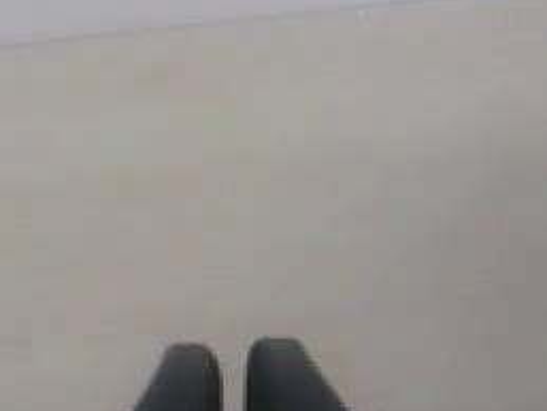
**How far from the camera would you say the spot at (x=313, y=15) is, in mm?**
677 millimeters

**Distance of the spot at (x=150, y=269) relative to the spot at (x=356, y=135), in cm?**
14.2 centimeters

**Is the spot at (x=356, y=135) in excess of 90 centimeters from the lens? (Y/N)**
N

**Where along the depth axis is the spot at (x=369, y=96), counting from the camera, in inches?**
22.7 inches

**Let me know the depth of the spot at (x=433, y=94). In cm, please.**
57.1 centimeters

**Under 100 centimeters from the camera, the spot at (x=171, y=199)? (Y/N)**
Y

